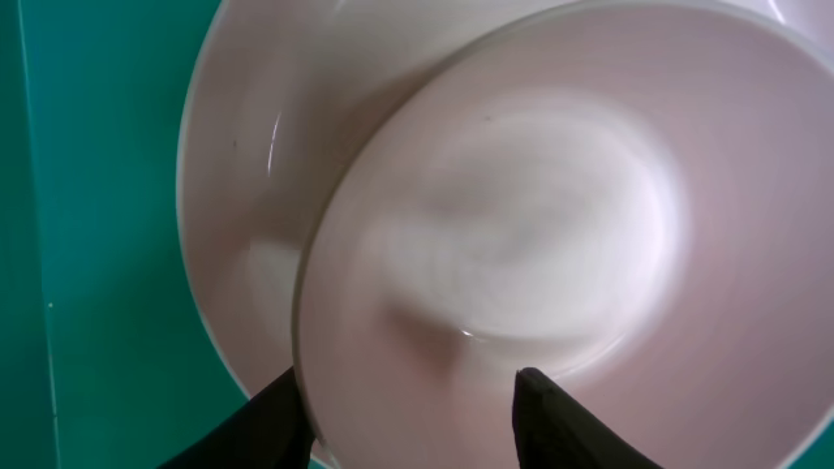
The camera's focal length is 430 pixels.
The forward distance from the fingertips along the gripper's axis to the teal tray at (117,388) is 2.8 cm.
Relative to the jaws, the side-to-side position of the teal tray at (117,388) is 9.6 cm to the left.
